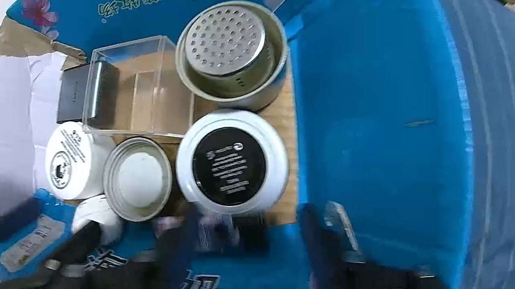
> the black label broader than 10 cm
Format: JSON
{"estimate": false}
> Give me the depth of the perforated steel can. (in cm) Format: JSON
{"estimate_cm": 11.9}
